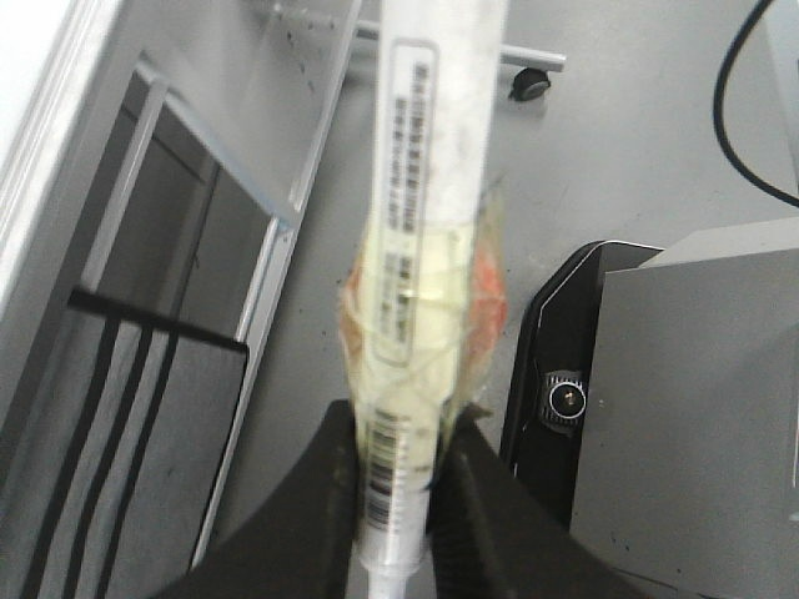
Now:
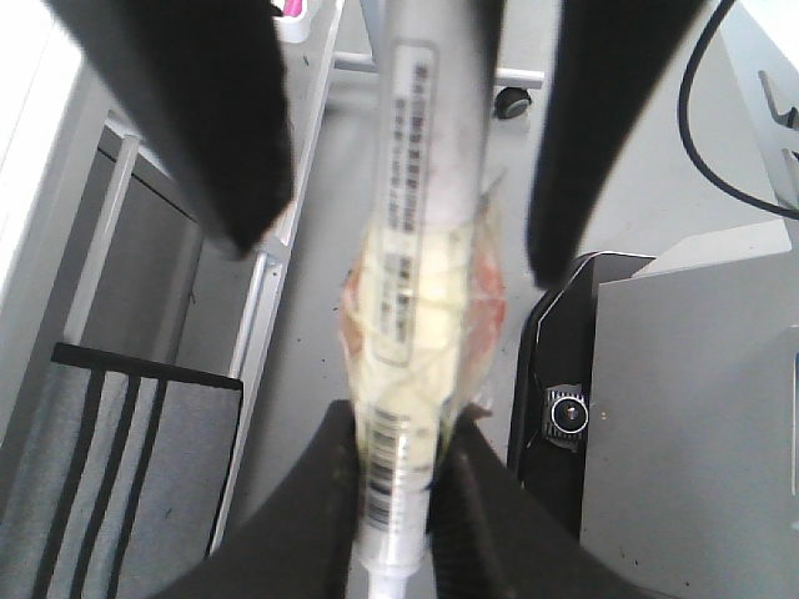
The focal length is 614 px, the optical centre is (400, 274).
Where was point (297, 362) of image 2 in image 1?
[298, 333]
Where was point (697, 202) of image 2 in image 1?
[708, 198]
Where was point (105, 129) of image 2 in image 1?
[134, 75]
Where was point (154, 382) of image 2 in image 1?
[165, 337]
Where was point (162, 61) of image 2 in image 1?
moved
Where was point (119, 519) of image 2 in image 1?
[124, 471]
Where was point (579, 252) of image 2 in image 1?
[587, 240]
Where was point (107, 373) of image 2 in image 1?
[122, 324]
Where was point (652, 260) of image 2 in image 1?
[660, 251]
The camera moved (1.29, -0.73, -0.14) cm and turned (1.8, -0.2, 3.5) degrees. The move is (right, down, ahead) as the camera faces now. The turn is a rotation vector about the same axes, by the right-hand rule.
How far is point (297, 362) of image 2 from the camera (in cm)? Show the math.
In image 1: (298, 333)
Lens distortion: small
Without the rotation = (298, 333) rotated by (-1.8, 0.2, -3.5) degrees = (304, 359)
Shift in x = 304 − 297 = 7 px, too small to triangulate
Depth ≈ 106.7 cm
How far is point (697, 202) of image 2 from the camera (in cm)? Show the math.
In image 1: (708, 198)
Lens distortion: small
Without the rotation = (708, 198) rotated by (-1.8, 0.2, -3.5) degrees = (705, 199)
Shift in x = 705 − 697 = 8 px, too small to triangulate
Depth ≈ 108.1 cm
